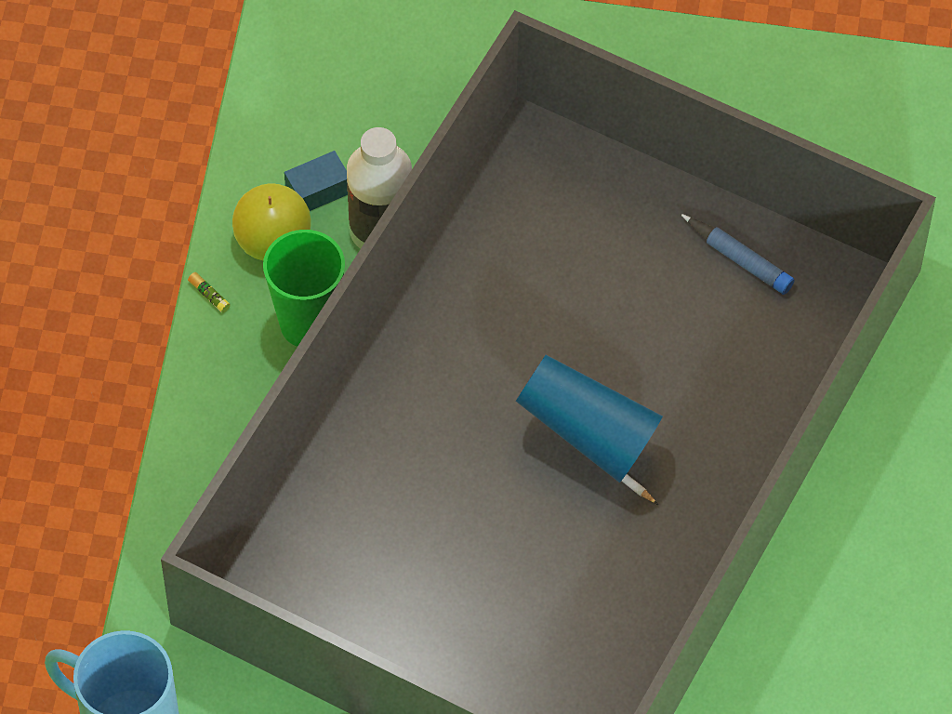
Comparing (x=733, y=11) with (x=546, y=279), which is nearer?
(x=546, y=279)

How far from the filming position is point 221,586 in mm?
2995

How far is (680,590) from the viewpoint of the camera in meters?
3.125

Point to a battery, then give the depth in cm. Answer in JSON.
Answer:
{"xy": [209, 292], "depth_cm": 325.5}

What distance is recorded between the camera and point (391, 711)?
302.4cm

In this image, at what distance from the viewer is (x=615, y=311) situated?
3256mm

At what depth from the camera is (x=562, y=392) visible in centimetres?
312.4

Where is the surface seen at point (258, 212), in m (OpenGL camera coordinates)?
(-0.185, 0.123, -3.235)

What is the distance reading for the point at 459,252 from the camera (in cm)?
328.4

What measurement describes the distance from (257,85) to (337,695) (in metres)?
0.611

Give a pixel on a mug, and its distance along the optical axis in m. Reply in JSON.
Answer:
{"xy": [118, 676], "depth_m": 3.050}

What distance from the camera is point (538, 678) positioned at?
3.086m

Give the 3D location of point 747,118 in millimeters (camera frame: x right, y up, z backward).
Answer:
(230, 202, -3215)

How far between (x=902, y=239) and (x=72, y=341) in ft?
4.180

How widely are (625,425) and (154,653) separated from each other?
434 mm

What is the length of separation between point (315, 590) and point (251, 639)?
9.6 cm

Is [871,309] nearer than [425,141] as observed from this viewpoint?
Yes

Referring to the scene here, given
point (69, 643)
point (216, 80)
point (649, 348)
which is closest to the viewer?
point (649, 348)

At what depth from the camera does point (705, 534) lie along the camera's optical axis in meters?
3.151
